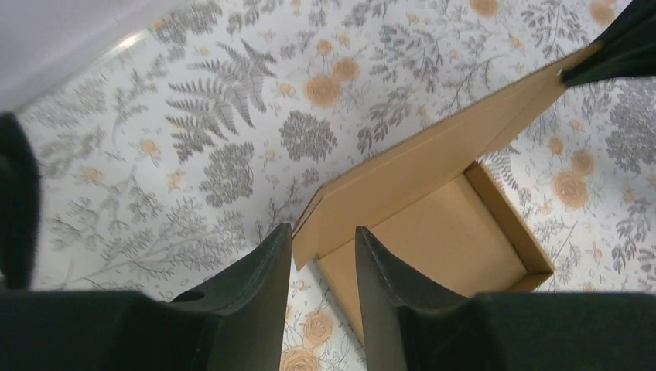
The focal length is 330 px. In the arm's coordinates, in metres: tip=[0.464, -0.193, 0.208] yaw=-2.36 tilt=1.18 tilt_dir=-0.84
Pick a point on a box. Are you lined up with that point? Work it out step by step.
Box: pixel (483, 262)
Spot straight below the gripper: (305, 262)
Gap right in the image ≈ 0.192 m
Gap up in the image ≈ 0.006 m
Image right, in the arm's axes = (cos(yaw), sin(yaw)) = (cos(-2.36), sin(-2.36)) = (-0.710, -0.704)
Image up, in the arm's axes = (-sin(yaw), cos(yaw)) = (0.704, -0.710)
Move = gap right × image right + gap up × image up = 0.192 × (-0.710, -0.704) + 0.006 × (0.704, -0.710) = (-0.132, -0.139) m
Target = tip + move = (0.464, -0.193) + (-0.132, -0.139) = (0.332, -0.332) m
Distance to move = √((-0.132)² + (-0.139)²) = 0.192 m
Lined up (within 0.02 m)? 0.192 ≥ 0.02, so no
